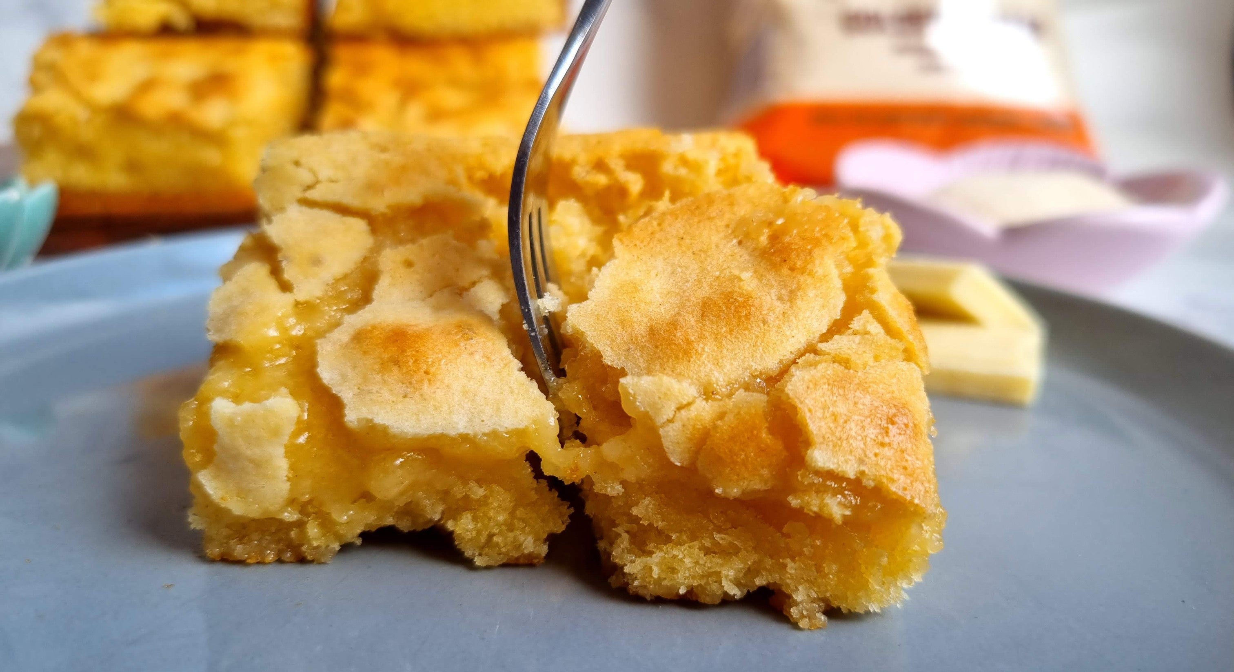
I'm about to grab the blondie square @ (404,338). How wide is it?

About 0.056 m.

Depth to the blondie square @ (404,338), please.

About 0.109 m.

